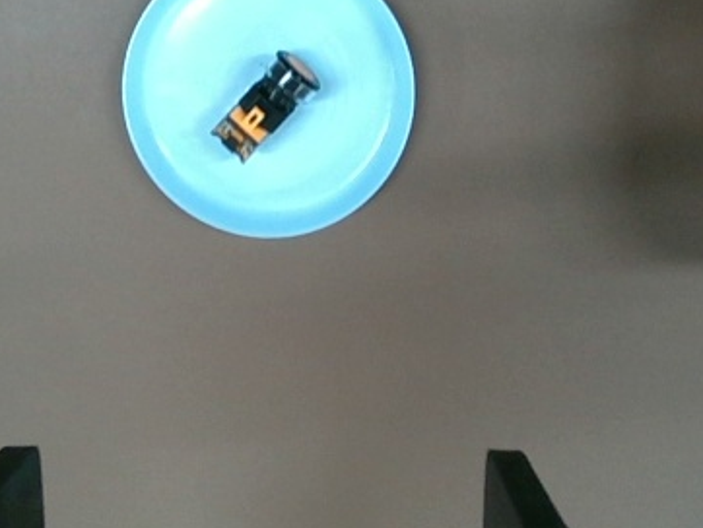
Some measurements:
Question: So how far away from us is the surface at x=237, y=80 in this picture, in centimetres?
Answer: 47.9

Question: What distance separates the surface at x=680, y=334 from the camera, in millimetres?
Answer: 559

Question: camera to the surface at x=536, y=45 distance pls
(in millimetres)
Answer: 484

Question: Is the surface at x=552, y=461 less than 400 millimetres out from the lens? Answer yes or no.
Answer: No

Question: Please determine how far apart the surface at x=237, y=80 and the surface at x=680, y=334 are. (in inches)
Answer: 14.3

